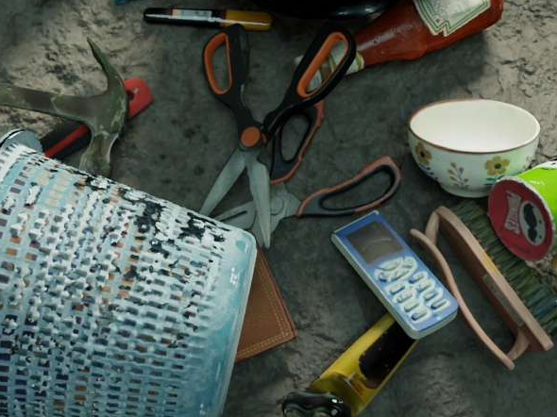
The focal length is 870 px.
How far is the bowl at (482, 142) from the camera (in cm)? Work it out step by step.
Edges: (409, 147), (538, 147)
Real size across the view ≈ 11.5 cm
Apparent size = 538 - 409 = 129 px
Depth = focal length * real size / apparent size = 870 * 11.5 / 129 = 77.6 cm
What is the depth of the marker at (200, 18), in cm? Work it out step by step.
Edges: (143, 12), (271, 22)
Real size across the view ≈ 12.4 cm
Apparent size = sqrt((271 - 143)^2 + (22 - 12)^2) = 128 px
Depth = focal length * real size / apparent size = 870 * 12.4 / 128 = 84.3 cm
